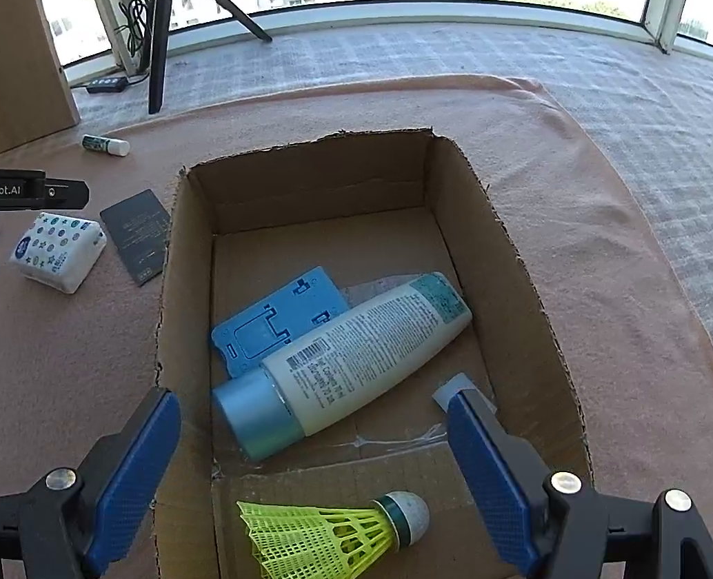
What's the depth of the cardboard box @ 525,289 in this frame (cm)? -> Depth: 19.3 cm.
Using depth, how far is the cardboard box @ 525,289 from pixel 446,226 (cm)? -> 9.1 cm or so.
Camera-wise, pixel 576,75 or pixel 446,226, which is closer? -> The closer one is pixel 446,226.
which of pixel 619,72 and pixel 461,262 does the camera see from farther away -> Pixel 619,72, it's more distant.
Hey, which is nearer the camera, pixel 660,204 or pixel 234,70? -> Pixel 660,204.
What distance separates pixel 303,227 from the camera (cm)? -> Somewhere near 28.9 cm.
So how far is pixel 576,75 from pixel 461,262 (cm)? -> Close to 38.8 cm.
